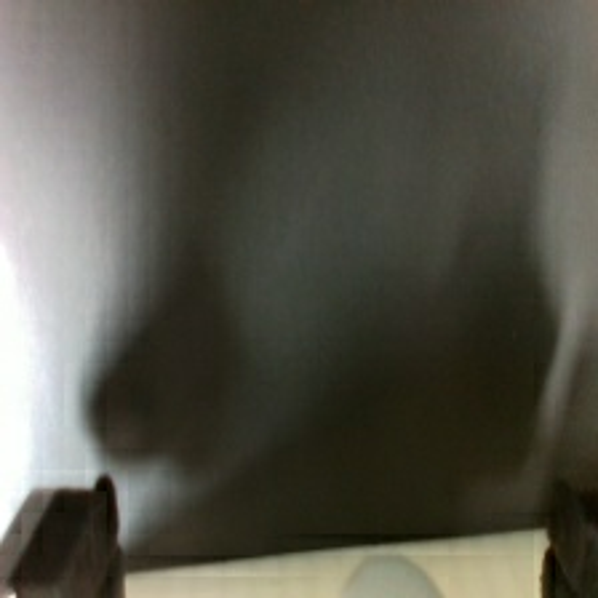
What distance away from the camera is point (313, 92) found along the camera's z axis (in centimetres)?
6.6

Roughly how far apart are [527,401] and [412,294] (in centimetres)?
3.2

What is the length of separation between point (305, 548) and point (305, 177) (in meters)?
0.040

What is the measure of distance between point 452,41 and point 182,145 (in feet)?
0.141

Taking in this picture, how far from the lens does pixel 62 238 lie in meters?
0.071

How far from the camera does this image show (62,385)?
81 millimetres

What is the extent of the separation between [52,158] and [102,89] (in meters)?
0.011

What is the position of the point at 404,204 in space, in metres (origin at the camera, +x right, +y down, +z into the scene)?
(0.018, -0.009, 0.074)

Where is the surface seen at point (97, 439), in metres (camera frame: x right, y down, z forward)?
(-0.041, 0.016, 0.085)

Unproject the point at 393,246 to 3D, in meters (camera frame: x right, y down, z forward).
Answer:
(0.016, -0.005, 0.076)

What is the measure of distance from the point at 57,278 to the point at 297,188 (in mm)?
43

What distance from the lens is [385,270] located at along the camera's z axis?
7.8 cm

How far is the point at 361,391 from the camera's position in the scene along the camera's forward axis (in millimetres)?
83

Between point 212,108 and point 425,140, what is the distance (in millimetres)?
35

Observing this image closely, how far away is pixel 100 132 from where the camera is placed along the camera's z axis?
0.066 metres

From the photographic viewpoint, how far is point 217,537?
8.5 cm

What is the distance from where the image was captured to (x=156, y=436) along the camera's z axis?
0.086m

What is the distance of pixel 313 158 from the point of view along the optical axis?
70 millimetres
